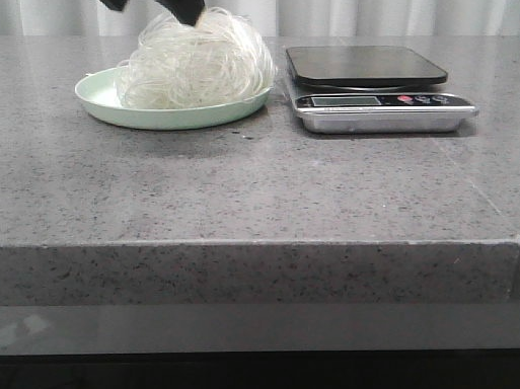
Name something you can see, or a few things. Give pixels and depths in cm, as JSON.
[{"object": "silver black kitchen scale", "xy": [369, 89], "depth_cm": 43.2}]
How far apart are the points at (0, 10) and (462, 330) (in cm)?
91.6
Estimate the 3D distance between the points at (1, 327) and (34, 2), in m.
0.683
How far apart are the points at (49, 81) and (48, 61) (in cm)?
3.6
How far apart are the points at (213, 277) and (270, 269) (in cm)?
3.1
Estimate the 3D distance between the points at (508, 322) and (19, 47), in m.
0.939
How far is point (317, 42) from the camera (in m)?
0.908
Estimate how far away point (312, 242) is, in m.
0.260
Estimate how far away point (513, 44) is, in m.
0.854
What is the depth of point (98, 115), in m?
0.414
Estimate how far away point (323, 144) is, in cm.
39.3
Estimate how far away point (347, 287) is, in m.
0.270
